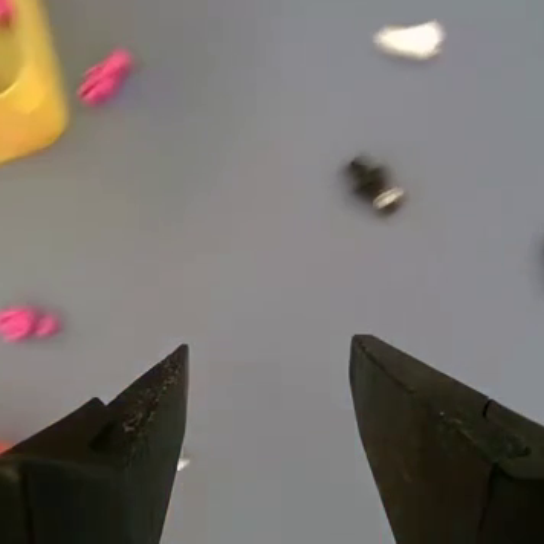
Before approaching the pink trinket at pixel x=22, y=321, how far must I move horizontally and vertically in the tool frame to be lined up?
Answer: 109 millimetres left, 56 millimetres down.
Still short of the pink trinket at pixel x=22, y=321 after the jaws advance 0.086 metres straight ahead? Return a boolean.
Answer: True
